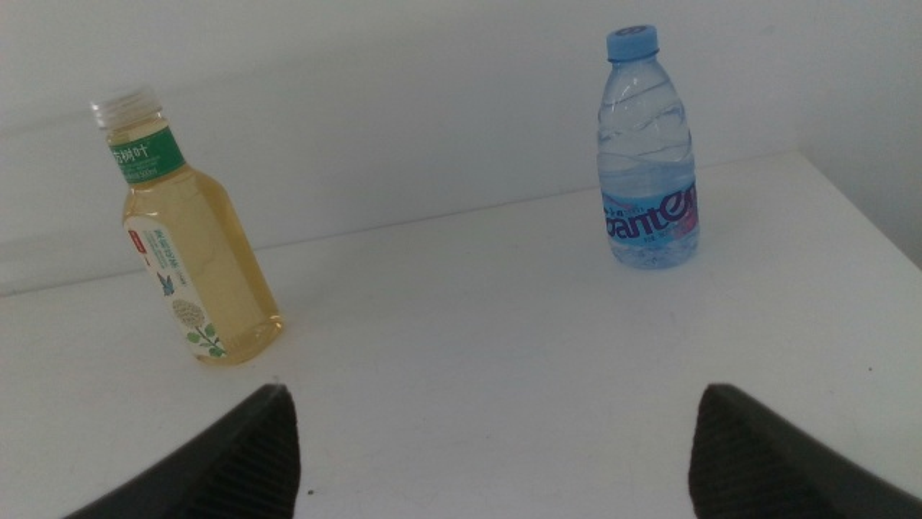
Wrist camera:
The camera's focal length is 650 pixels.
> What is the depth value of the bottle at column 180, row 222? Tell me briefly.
43.7 cm or so.
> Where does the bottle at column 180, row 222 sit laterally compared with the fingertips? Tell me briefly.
Around 19.4 cm to the left.
